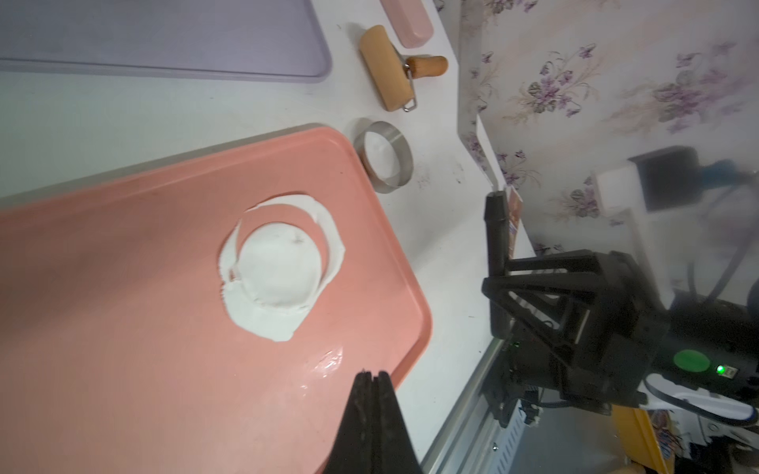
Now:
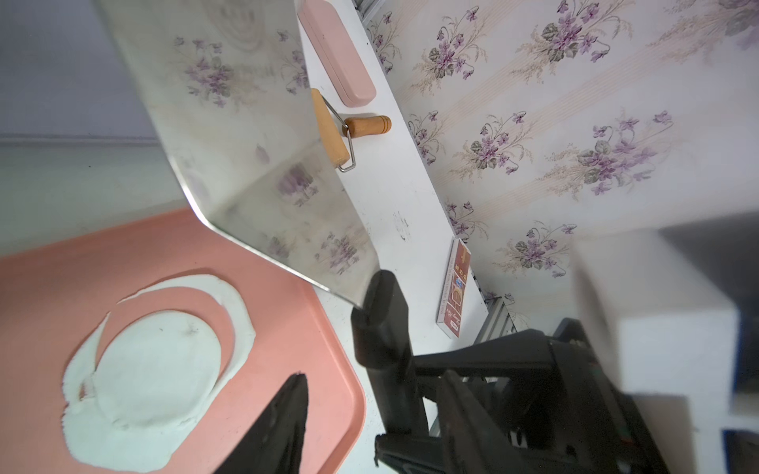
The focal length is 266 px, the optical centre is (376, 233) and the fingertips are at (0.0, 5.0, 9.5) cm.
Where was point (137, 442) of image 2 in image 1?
[271, 317]
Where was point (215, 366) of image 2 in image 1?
[317, 270]
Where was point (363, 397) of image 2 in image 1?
[430, 315]
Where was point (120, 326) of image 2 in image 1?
[249, 230]
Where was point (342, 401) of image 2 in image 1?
[412, 315]
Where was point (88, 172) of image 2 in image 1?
[213, 103]
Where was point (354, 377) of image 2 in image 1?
[422, 297]
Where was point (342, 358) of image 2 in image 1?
[412, 279]
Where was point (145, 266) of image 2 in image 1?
[260, 184]
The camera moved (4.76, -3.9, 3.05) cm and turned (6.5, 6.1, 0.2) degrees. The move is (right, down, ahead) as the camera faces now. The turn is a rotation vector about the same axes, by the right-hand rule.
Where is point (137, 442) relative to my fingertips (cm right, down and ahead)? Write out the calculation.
In image 1: (271, 317)
Lens distortion: small
Corrected for the turn = (271, 317) rotated by (-6.5, -6.1, -0.2) degrees = (231, 357)
Parallax in x = 231 - 137 = 94 px
Pixels from centre = 231 - 376 = -145 px
Depth = (focal length * move right - pixels from centre * move ahead) / parallax = (266 * 4.76 - (-145) * 3.05) / 94 = (1266.16 - (-442.25)) / 94 = 1708.41 / 94 = 18.2 cm
Right of the camera: about -16.5 cm
Down from the camera: about 13.4 cm
From the fingertips = (right, down, depth) - fingertips = (-16.5, 13.4, 18.2) - (0.0, 5.0, 9.5) = (-16.5, 8.4, 8.7) cm
Is that point where the fingertips would close? no
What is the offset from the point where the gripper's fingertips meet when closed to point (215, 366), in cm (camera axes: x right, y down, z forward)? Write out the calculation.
In image 1: (317, 270)
Lens distortion: small
Corrected for the turn = (317, 270) rotated by (-6.5, -6.1, -0.2) degrees = (285, 303)
Parallax in x = 285 - 215 = 70 px
Pixels from centre = 285 - 376 = -91 px
Depth = (focal length * move right - pixels from centre * move ahead) / parallax = (266 * 4.76 - (-91) * 3.05) / 70 = (1266.16 - (-277.55)) / 70 = 1543.71 / 70 = 22.1 cm
Right of the camera: about -13.4 cm
Down from the camera: about 10.3 cm
From the fingertips = (right, down, depth) - fingertips = (-13.4, 10.3, 22.1) - (0.0, 5.0, 9.5) = (-13.4, 5.3, 12.6) cm
Is that point where the fingertips would close? no
